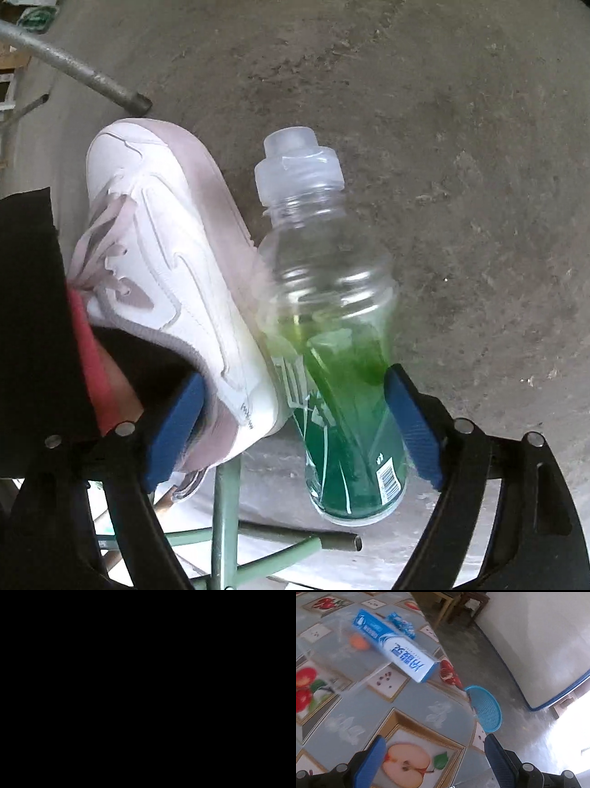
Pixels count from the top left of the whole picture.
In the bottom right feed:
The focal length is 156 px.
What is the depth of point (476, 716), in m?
0.30
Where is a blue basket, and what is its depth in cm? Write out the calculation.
Location: (485, 707)
Endpoints: (474, 685), (497, 730)
Size in pixels = sqrt((497 - 474)**2 + (730 - 685)**2) = 51 px
Actual size ~ 24.7 cm
Distance from the camera = focal length * actual size / size in pixels = 156 * 24.7 / 51 = 75.6 cm
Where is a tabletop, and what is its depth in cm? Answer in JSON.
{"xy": [333, 718], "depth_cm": 18.7}
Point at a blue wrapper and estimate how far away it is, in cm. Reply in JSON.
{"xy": [401, 624], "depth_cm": 30.3}
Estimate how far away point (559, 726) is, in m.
1.49
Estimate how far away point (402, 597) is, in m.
0.46
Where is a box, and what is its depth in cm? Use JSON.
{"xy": [394, 644], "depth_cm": 25.7}
